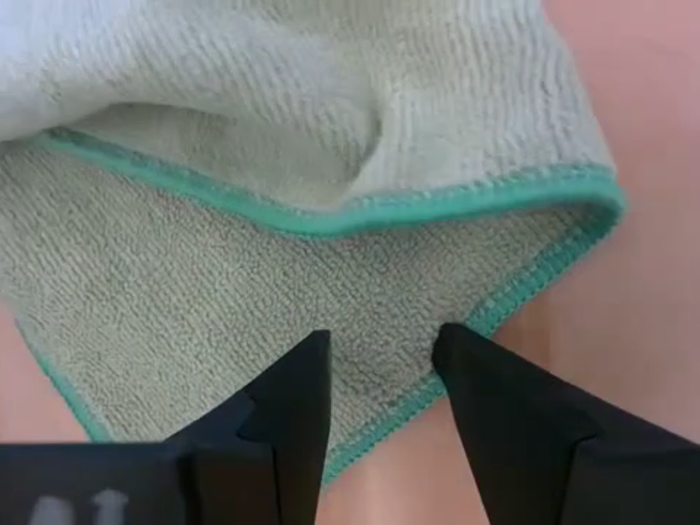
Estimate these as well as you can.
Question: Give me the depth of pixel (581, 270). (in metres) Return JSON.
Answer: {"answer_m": 0.107}

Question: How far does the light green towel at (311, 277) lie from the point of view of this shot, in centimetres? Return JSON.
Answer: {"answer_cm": 11.8}

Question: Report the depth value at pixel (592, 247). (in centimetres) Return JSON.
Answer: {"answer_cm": 10.4}

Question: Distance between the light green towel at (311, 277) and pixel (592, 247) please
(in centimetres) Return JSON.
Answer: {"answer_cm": 6.5}

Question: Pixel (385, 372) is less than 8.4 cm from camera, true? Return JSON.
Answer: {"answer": false}

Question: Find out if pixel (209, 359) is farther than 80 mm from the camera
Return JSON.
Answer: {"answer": true}

